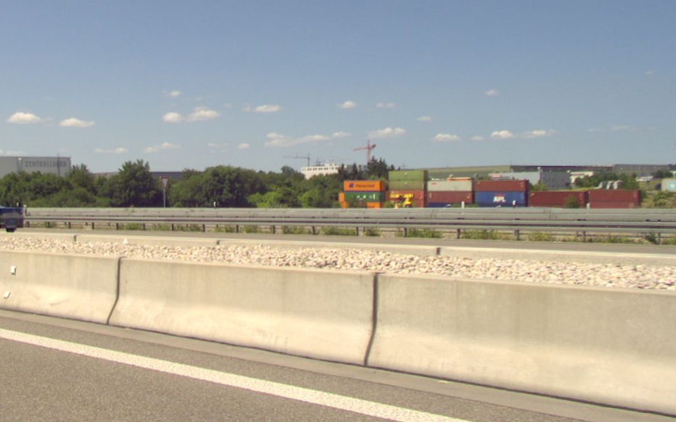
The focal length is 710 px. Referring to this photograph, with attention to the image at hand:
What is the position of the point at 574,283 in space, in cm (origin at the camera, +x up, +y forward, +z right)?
(-52, 575, 173)

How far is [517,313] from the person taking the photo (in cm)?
596

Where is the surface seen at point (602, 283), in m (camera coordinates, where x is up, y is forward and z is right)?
(-0.51, 5.70, 1.90)

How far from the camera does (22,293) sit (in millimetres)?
9256

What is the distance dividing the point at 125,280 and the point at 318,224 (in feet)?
66.8

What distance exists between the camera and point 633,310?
5.57 metres

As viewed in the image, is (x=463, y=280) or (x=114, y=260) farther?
(x=114, y=260)

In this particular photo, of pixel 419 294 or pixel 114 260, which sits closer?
pixel 419 294

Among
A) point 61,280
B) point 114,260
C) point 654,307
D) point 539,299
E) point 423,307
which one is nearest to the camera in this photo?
point 654,307

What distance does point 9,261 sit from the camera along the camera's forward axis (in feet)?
31.3

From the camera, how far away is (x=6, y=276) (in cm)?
956

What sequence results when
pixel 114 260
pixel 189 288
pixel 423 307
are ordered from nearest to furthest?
1. pixel 423 307
2. pixel 189 288
3. pixel 114 260

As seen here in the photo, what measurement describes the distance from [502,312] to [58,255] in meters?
5.82

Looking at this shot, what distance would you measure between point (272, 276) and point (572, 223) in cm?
1848

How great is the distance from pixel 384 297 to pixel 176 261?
2.58 meters

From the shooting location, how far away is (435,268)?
290 inches

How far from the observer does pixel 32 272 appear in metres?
9.25

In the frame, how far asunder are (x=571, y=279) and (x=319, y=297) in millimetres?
2154

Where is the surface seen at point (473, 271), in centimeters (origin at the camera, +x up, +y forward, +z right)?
(-55, 709, 124)

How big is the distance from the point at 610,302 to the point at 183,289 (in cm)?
423

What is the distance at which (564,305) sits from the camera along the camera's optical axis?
229 inches

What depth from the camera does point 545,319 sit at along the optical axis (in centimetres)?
586

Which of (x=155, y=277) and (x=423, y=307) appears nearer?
(x=423, y=307)
